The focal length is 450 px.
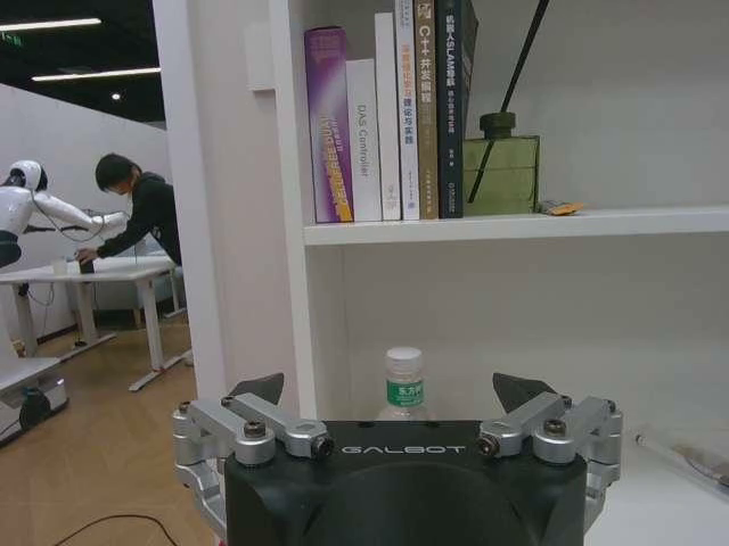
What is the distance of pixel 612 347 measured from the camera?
67.3 centimetres

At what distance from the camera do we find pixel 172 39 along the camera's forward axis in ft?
2.159

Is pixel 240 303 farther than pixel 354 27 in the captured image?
Yes

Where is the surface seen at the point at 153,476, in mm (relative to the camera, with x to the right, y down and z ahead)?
(-905, 842, 1881)

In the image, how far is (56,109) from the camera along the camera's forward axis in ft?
12.677

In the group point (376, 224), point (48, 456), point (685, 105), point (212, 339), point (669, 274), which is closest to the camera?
point (376, 224)

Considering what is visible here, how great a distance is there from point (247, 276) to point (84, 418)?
231.0 centimetres

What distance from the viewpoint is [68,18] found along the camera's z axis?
5012 mm

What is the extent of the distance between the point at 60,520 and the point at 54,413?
1.050 m

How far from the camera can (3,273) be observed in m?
3.112

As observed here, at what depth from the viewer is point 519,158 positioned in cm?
51.8

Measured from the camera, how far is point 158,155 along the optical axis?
5.177m

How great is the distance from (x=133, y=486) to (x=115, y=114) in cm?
506.9

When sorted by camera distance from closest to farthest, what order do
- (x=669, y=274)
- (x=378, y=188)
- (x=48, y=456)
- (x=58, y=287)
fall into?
1. (x=378, y=188)
2. (x=669, y=274)
3. (x=48, y=456)
4. (x=58, y=287)

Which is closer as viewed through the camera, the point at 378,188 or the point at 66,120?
the point at 378,188

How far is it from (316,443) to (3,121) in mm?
4449

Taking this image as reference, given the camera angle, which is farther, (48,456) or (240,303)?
(48,456)

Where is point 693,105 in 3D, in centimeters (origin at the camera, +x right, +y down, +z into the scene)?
(44.2, -23.4, 60.4)

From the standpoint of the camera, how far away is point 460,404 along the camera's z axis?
712 mm

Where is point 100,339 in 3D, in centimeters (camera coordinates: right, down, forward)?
(-224.1, 52.2, 374.6)

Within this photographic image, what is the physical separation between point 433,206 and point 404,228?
0.207 ft

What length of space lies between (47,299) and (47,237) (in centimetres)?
52.4

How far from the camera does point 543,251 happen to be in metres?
0.658
